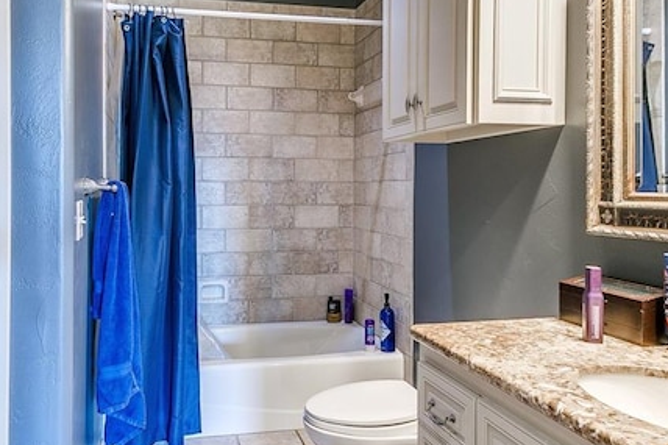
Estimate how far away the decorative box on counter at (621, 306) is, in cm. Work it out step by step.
Edges: (559, 297), (663, 319)
True size ≈ 23.5 cm
Size in the image = √((663 − 559)² + (319 − 297)²) = 106 px
Focal length ≈ 650 px
Distance from the camera = focal length × true size ÷ size in the image = 650 × 23.5 ÷ 106 = 144.1 cm
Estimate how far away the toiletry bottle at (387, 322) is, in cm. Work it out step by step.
Edges: (387, 293), (387, 352)
True size ≈ 29.6 cm
Size in the image = 352 − 293 = 59 px
Distance from the camera = focal length × true size ÷ size in the image = 650 × 29.6 ÷ 59 = 326.1 cm
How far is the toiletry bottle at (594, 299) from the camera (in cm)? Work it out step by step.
Edges: (594, 265), (593, 342)
True size ≈ 17.2 cm
Size in the image = √((594 − 593)² + (342 − 265)²) = 77 px
Distance from the camera = focal length × true size ÷ size in the image = 650 × 17.2 ÷ 77 = 145.2 cm
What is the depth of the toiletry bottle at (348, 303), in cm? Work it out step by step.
Edges: (348, 287), (348, 323)
True size ≈ 21.1 cm
Size in the image = 323 − 287 = 36 px
Distance from the camera = focal length × true size ÷ size in the image = 650 × 21.1 ÷ 36 = 381.0 cm
